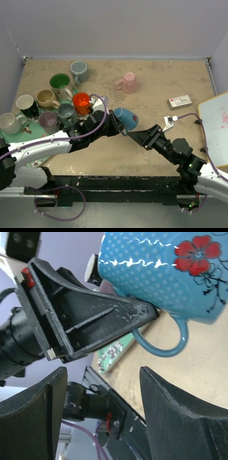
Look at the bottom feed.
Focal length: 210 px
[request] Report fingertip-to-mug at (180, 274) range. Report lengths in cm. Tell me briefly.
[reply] roughly 8.5cm
